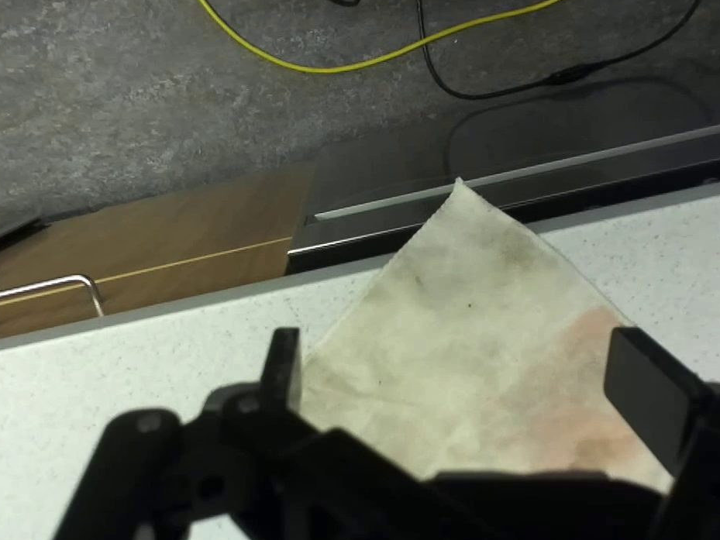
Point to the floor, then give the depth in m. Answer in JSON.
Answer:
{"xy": [77, 108], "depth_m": 1.221}

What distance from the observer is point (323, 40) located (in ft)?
3.813

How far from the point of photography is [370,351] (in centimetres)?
39.6

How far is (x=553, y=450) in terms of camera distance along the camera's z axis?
1.389 ft

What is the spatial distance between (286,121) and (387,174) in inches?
24.57

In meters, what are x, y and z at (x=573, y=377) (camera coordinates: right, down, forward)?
(0.149, 0.075, 0.402)

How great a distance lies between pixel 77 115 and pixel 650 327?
1.226 m

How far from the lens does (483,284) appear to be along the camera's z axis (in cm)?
38.1

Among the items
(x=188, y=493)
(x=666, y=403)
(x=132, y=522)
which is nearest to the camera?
(x=132, y=522)

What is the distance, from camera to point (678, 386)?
0.420 ft

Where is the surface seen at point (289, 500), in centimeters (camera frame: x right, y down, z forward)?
(-1.2, 3.9, 9.6)

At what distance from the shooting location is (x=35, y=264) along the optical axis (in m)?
0.768

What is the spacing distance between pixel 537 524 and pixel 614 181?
1.273 ft

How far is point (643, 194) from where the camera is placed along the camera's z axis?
16.47 inches

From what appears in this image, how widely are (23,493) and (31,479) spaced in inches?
0.65

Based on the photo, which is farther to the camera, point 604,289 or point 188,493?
point 604,289

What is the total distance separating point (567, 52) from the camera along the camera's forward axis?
3.856 ft

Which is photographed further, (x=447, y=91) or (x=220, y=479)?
(x=447, y=91)

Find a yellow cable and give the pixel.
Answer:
(339, 69)
